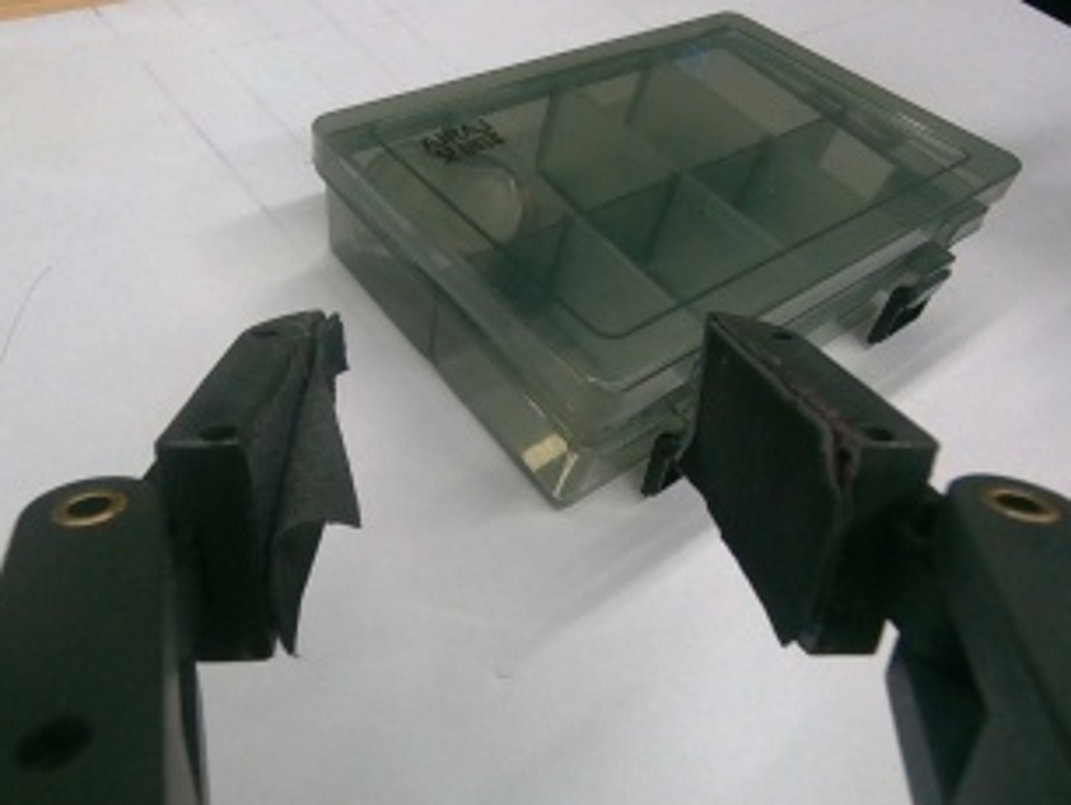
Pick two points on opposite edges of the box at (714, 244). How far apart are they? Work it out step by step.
True size ≈ 21.7 cm
Edges: (396, 326), (1020, 167)
Size in pixels = sqrt((1020 - 396)^2 + (326 - 167)^2) = 644 px
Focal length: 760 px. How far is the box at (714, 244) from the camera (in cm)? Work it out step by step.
Depth = focal length * true size / size in pixels = 760 * 21.7 / 644 = 25.6 cm
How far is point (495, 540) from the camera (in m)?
0.204
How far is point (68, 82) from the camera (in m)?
0.296
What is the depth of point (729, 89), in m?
0.295
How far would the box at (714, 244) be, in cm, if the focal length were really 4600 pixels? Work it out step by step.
Depth = focal length * true size / size in pixels = 4600 * 21.7 / 644 = 155.0 cm
